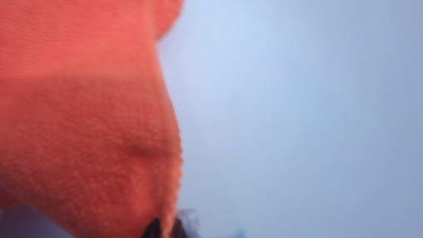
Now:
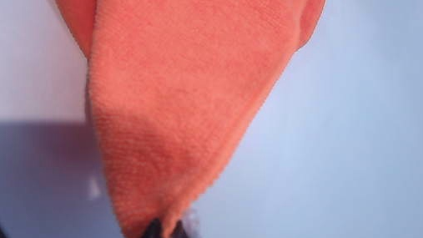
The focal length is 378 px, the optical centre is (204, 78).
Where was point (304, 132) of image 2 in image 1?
[204, 127]
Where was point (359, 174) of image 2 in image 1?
[283, 152]
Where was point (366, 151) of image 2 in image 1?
[288, 123]
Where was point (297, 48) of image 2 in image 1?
[167, 32]
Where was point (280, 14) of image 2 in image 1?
[119, 1]
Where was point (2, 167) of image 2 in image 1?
out of view
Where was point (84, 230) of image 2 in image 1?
out of view
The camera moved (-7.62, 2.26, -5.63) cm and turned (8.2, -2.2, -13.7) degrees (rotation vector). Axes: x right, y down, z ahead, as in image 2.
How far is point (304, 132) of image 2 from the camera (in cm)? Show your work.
In image 1: (204, 127)
Lens distortion: small
With the camera's turn undone = (204, 127) rotated by (-8.2, 2.2, 13.7) degrees = (200, 183)
Shift in x = 200 - 304 = -104 px
Pixels from centre = 200 - 204 = -4 px
Depth = (focal length * move right - pixels from centre * move ahead) / shift = (378 * (-7.62) - (-4) * (-5.63)) / (-104) = (-2880.36 - 22.52) / (-104) = -2902.88 / (-104) = 27.9 cm
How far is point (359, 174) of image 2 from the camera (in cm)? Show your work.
In image 1: (283, 152)
Lens distortion: small
With the camera's turn undone = (283, 152) rotated by (-8.2, 2.2, 13.7) degrees = (274, 230)
Shift in x = 274 - 359 = -85 px
Pixels from centre = 274 - 204 = 70 px
Depth = (focal length * move right - pixels from centre * move ahead) / shift = (378 * (-7.62) - 70 * (-5.63)) / (-85) = (-2880.36 - (-394.1)) / (-85) = -2486.26 / (-85) = 29.3 cm
